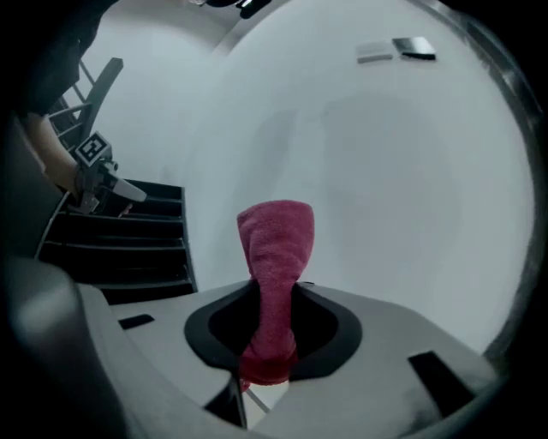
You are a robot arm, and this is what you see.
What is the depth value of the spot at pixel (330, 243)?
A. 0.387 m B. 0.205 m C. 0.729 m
B
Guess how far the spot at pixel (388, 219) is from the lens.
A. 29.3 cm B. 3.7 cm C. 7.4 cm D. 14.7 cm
D
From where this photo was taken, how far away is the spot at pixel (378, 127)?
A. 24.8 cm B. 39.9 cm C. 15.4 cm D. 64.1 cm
C
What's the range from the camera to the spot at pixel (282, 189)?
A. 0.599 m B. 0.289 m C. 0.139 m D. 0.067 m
B
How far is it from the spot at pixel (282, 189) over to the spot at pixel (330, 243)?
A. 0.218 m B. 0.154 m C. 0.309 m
B
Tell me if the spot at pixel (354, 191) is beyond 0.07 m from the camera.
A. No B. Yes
B
